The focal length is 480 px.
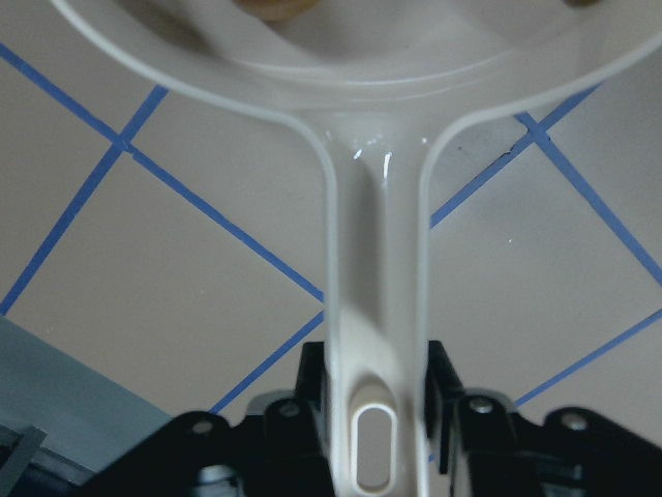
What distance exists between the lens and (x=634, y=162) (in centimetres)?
39.5

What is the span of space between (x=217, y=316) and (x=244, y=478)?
400 mm

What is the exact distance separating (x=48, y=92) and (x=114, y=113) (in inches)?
2.02

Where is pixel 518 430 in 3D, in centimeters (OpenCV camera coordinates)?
(3.9, 3.9, 10.4)

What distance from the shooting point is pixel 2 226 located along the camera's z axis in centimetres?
43.2

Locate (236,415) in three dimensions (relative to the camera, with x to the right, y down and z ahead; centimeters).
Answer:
(-11.5, 18.9, 54.2)

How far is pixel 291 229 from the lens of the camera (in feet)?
1.410

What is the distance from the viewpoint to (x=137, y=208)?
0.422 metres

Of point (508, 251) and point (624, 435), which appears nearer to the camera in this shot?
point (624, 435)

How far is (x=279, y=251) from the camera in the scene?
0.441 m

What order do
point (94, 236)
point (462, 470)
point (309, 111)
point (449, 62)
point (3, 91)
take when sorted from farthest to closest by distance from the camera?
point (94, 236) > point (3, 91) > point (449, 62) > point (309, 111) > point (462, 470)

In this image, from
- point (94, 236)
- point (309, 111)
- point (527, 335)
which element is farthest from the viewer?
point (527, 335)

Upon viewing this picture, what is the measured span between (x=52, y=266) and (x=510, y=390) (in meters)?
0.478

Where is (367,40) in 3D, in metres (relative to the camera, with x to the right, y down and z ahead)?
(0.011, -0.079, 0.185)

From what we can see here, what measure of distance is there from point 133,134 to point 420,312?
0.329 metres

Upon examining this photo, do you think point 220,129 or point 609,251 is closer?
point 220,129

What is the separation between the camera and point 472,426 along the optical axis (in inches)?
3.96

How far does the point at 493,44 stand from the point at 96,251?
0.392m

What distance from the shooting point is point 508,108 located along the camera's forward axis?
0.467 feet

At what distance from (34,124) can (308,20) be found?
0.309 meters

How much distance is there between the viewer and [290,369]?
510 millimetres

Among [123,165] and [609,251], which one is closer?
[123,165]

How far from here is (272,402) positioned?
0.354 feet
